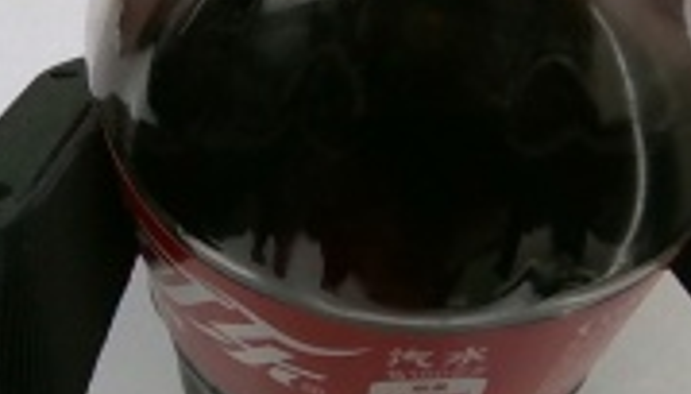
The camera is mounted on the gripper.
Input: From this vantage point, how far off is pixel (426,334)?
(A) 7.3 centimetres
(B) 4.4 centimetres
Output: A
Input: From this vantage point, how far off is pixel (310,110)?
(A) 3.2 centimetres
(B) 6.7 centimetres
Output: B
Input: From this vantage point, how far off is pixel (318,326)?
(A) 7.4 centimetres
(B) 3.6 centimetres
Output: A
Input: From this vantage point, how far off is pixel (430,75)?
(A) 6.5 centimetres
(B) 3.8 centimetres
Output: A
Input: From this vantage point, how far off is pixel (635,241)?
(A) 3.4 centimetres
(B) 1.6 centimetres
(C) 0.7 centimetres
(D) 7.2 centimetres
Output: D
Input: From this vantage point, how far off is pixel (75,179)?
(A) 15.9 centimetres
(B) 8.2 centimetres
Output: B
